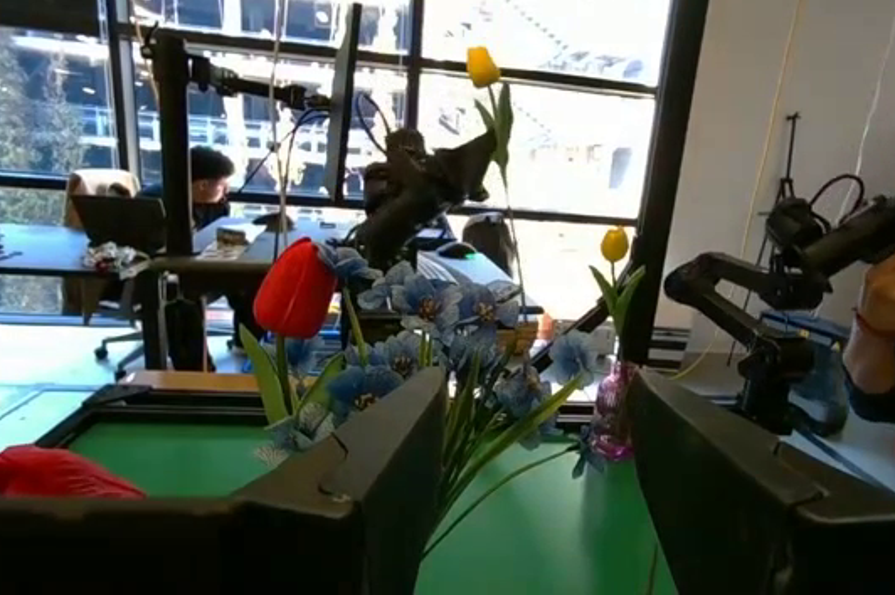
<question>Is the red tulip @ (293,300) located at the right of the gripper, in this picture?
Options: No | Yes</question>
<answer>No</answer>
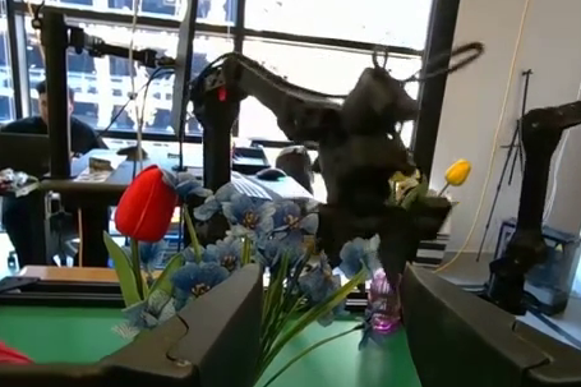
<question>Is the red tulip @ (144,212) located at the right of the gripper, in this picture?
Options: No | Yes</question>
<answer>No</answer>
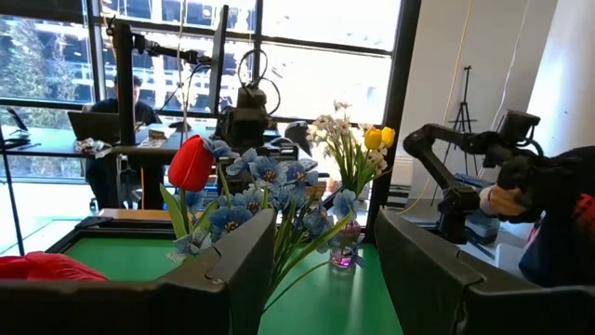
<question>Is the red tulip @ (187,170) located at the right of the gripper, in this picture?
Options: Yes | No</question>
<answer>No</answer>
